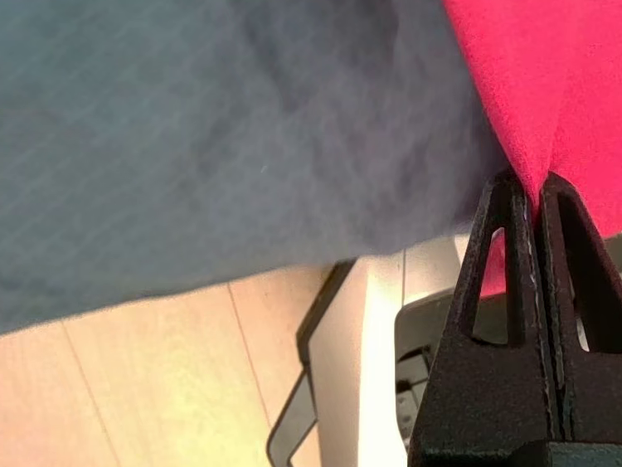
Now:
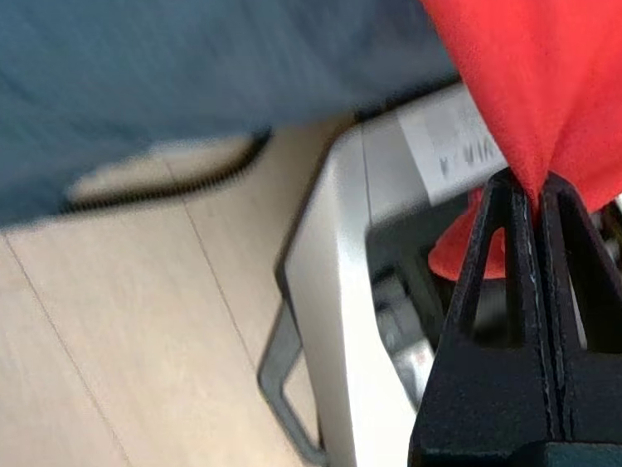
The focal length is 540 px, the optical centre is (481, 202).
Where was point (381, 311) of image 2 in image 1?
[403, 392]
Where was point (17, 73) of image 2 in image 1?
[49, 274]
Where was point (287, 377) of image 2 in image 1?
[297, 448]
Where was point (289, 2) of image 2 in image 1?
[356, 212]
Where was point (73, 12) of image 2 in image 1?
[116, 225]
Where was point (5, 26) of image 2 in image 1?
[41, 239]
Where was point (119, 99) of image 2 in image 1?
[156, 281]
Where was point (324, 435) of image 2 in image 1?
out of view
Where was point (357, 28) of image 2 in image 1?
[426, 228]
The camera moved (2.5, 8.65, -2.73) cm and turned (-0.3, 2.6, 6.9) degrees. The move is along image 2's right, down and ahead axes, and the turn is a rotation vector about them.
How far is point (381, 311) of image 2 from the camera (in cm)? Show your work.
In image 1: (403, 392)
Lens distortion: small
Corrected for the turn = (403, 392) rotated by (0.3, -2.6, -6.9) degrees = (401, 400)
Shift in y = 400 - 311 = 89 px
Pixels from centre = 400 - 202 = 198 px
Depth = (focal length * move down - pixels from centre * move ahead) / shift = (540 * 8.65 - 198 * (-2.73)) / 89 = (4671 - (-540.54)) / 89 = 5211.54 / 89 = 58.6 cm
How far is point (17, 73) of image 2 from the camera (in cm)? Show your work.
In image 1: (49, 274)
Lens distortion: too large to triangulate
Depth ≈ 19.3 cm
